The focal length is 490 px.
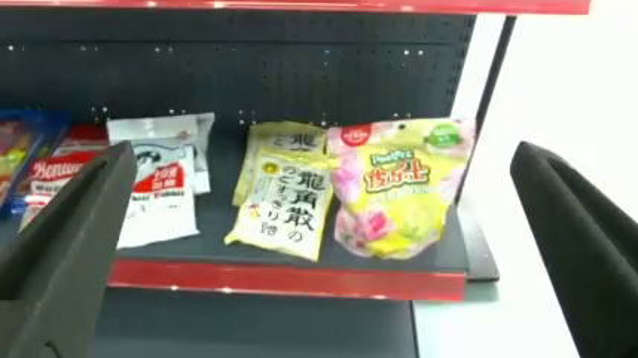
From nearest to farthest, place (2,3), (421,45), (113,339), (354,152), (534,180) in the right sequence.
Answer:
(534,180), (2,3), (354,152), (421,45), (113,339)

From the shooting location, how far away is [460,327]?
1200 mm

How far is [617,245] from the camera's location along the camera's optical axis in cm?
9.3

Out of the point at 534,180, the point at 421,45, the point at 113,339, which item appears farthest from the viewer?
the point at 113,339

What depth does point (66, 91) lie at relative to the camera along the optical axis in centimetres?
83.1

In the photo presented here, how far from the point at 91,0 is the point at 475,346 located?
3.616 feet

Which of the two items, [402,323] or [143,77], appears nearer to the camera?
[143,77]

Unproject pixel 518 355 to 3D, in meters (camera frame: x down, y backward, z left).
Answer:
(0.410, -1.168, -0.459)

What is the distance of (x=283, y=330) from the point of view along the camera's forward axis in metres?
1.04

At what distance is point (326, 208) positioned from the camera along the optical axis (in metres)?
0.73

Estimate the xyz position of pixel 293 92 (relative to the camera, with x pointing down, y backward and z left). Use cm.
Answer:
(-14.6, -83.2, 4.3)

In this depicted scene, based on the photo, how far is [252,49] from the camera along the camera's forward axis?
0.77 m

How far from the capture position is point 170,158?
2.454ft

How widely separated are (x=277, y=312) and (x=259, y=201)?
0.44 metres

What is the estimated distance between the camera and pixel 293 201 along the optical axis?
72.9 centimetres

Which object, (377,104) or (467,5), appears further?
(377,104)

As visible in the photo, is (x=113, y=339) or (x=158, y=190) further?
(x=113, y=339)

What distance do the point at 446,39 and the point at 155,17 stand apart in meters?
0.45

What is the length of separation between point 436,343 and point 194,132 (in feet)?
2.52

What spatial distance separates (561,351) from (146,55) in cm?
111.0

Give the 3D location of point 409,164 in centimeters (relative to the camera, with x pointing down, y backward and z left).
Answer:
(-1.8, -61.0, -11.1)

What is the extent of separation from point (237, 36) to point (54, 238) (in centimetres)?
71.5

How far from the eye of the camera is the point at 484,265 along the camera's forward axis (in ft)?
4.24
